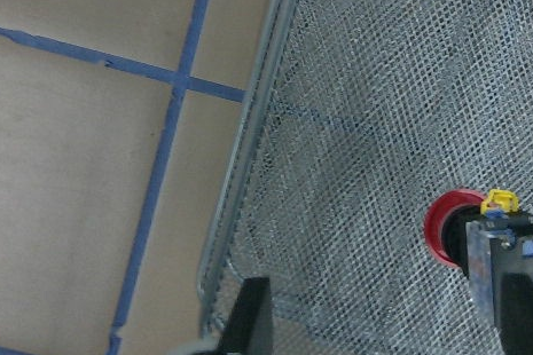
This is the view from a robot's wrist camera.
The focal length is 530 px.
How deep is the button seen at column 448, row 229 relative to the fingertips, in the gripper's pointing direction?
15.7cm
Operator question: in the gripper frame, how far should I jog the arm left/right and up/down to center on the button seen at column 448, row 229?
5.0cm to the right / 3.3cm down
